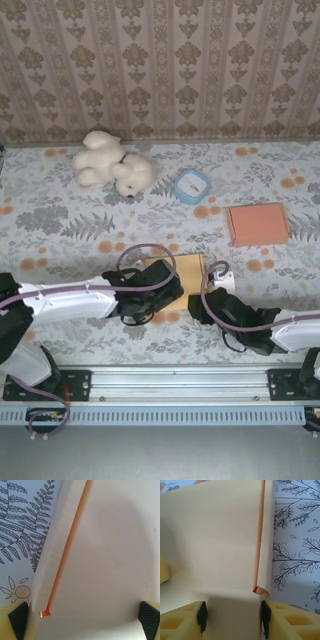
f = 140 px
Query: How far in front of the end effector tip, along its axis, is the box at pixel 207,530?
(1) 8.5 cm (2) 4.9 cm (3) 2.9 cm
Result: (2)
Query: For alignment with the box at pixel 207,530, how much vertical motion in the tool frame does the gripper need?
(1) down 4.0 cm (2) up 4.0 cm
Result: (2)
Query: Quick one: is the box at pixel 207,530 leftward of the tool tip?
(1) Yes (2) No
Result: (1)
